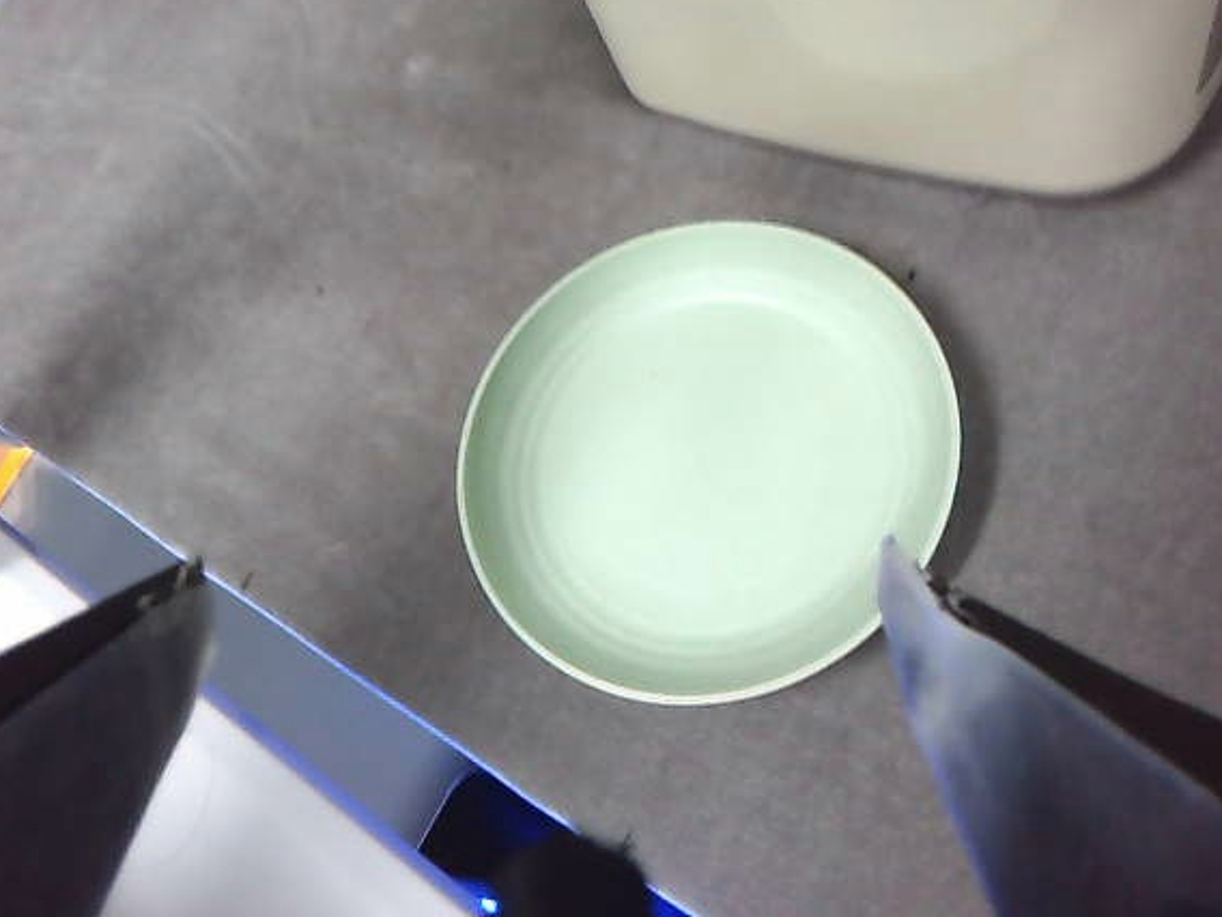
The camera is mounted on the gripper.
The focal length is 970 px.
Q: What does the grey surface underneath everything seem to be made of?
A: It seems to be covered in fabric.
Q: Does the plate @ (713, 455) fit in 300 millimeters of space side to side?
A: Yes
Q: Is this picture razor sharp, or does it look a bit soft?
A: It looks a bit soft, with fine detail smoothed over.
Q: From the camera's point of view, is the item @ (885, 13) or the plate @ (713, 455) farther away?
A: Of the plate @ (713, 455) and the item @ (885, 13), the more remote from the camera is the plate.
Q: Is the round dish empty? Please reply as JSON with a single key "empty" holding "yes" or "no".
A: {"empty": "yes"}
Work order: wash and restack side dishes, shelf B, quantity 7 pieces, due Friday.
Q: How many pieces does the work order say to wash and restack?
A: 7 pieces
